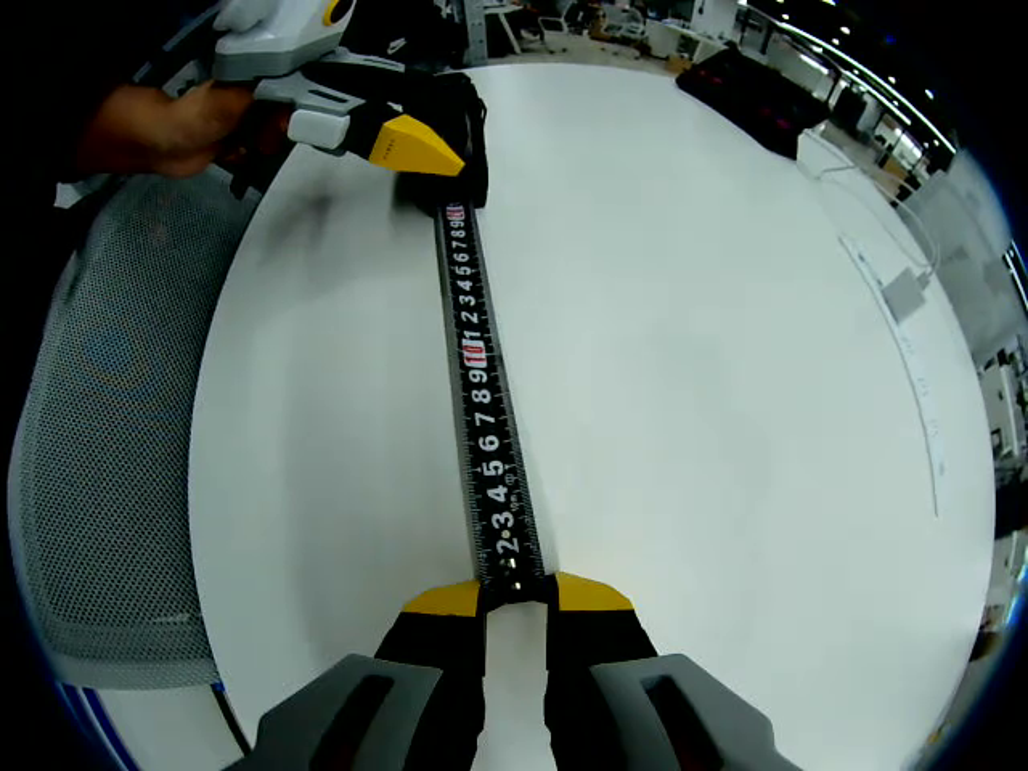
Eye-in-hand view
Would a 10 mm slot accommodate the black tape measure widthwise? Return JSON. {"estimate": false}
